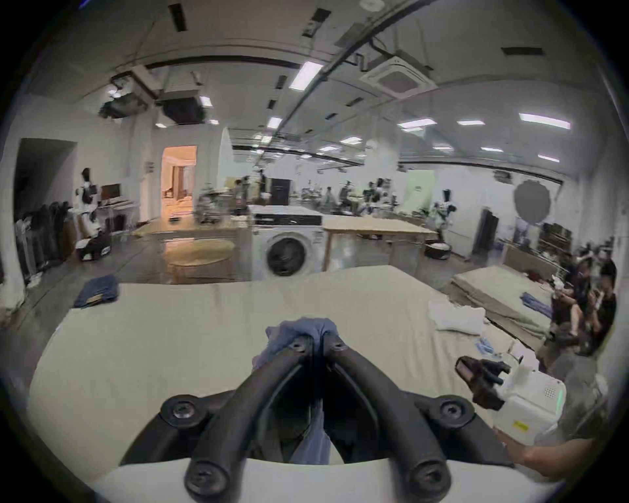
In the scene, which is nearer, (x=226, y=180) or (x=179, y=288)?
(x=179, y=288)

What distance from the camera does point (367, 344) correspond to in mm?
580

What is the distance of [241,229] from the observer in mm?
1384

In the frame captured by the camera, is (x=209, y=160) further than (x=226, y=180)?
No

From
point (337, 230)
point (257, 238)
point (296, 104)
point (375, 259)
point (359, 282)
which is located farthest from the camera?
point (296, 104)

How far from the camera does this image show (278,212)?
4.763 ft

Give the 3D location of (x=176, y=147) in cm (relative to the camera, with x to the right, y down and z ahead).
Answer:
(-440.0, -331.0, 424.3)

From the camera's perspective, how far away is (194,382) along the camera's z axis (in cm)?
34.5

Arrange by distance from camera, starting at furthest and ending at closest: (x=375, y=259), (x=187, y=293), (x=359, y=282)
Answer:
(x=375, y=259) > (x=359, y=282) > (x=187, y=293)

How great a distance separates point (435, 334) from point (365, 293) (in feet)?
1.318

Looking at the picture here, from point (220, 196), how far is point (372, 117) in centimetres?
712.5

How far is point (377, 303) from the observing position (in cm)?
83.3

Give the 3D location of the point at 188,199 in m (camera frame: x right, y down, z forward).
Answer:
(-4.324, -1.804, 5.285)

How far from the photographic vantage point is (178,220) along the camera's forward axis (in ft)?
4.603

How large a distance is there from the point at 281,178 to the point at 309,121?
294.8cm

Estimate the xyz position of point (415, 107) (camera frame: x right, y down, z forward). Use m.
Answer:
(3.788, -5.447, 4.946)

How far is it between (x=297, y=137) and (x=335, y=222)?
23.385ft

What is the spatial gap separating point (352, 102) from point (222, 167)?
5.949 m

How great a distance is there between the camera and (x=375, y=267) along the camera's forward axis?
1256 mm

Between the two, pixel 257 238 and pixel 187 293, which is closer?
pixel 187 293

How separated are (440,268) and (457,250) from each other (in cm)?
152.5

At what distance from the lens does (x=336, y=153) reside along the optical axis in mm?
7755

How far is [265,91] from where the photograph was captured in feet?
18.386
